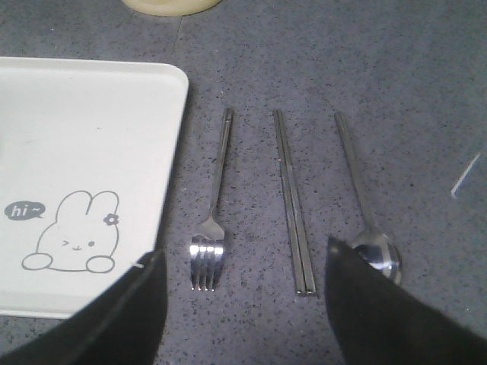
**Question:** Which side edge of the image is the spoon @ (376, 247) not nearer to than the fork @ (207, 249), right or left?
**Answer:** left

**Question:** If I tell a helper to swap the spoon @ (376, 247) with the fork @ (207, 249), in which direction would they carry the fork @ (207, 249) across the image, left or right?
**Answer:** right

**Question:** If the right half of the photo were blacked out, could you still see the part of the white plate @ (90, 127)?
**Answer:** yes

**Question:** The white plate @ (90, 127) would end up on which side, right or left, if the picture were turned through 180°?
**Answer:** right

